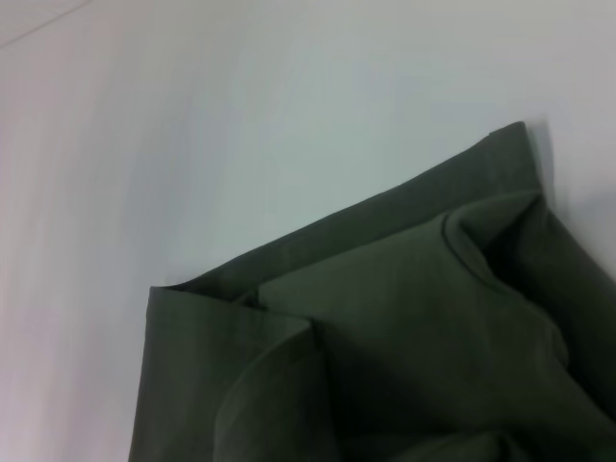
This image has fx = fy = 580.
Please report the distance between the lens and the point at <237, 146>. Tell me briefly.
About 36.2 centimeters from the camera.
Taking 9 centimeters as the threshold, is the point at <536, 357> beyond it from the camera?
Yep
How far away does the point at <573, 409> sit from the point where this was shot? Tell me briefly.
Estimated at 20.3 centimeters.
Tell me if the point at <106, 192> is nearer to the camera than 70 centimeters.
Yep
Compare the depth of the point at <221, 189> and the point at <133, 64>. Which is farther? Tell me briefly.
The point at <133, 64> sits farther back.
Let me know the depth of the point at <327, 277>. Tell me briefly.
28.1 centimeters, roughly.
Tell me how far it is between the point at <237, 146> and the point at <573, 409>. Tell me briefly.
23.9 centimeters
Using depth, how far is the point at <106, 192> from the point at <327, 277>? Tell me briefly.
It comes to 23.9 centimeters.
